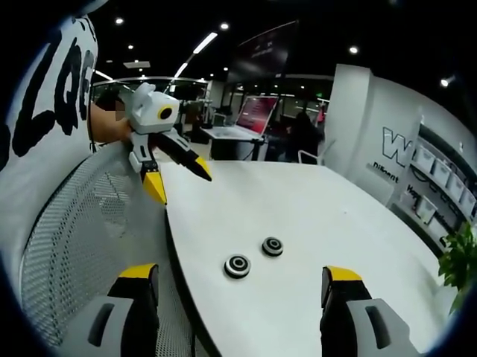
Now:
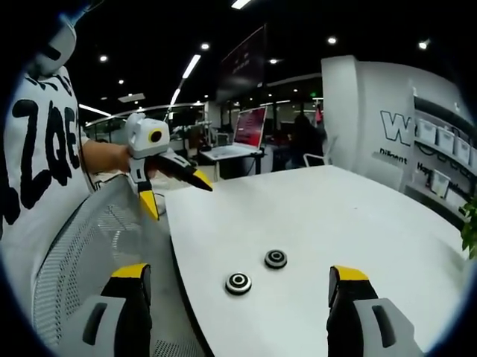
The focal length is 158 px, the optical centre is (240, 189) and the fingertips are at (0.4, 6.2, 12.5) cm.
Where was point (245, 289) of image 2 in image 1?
[244, 273]
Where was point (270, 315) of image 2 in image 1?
[266, 302]
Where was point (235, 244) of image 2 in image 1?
[233, 226]
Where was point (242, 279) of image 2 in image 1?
[242, 262]
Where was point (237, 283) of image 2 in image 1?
[237, 266]
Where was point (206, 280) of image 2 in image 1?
[203, 259]
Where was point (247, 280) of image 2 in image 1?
[246, 264]
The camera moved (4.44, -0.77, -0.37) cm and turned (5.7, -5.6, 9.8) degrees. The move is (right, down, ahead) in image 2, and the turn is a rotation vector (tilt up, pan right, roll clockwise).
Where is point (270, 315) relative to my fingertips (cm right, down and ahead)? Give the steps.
Match in image 1: (266, 302)
Lens distortion: too large to triangulate
Estimated depth ≈ 17.6 cm
Right of the camera ≈ 4.5 cm
Down from the camera ≈ 18.8 cm
Offset = (right, down, depth) − fingertips = (4.5, 18.8, 17.6) − (0.4, 6.2, 12.5) = (4.1, 12.6, 5.1) cm
If I closed now, would that point be between the fingertips? no
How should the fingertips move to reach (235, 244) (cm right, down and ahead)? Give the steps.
Match in image 1: (233, 226)
Lens distortion: small
Corrected for the turn = (233, 226) rotated by (-5.7, 5.6, -9.8) degrees = (256, 242)
Parallax in x = 256 − 235 = 21 px
Pixels from centre = 256 − 240 = 16 px
Depth = (focal length × move right − pixels from centre × move ahead) / parallax = (158 × 4.44 − 16 × (-0.37)) / 21 = (701.52 − (-5.92)) / 21 = 707.44 / 21 = 33.7 cm
Right of the camera ≈ -0.9 cm
Down from the camera ≈ 12.2 cm
Offset = (right, down, depth) − fingertips = (-0.9, 12.2, 33.7) − (0.4, 6.2, 12.5) = (-1.3, 6.0, 21.2) cm
If I closed now, would that point be between the fingertips? no
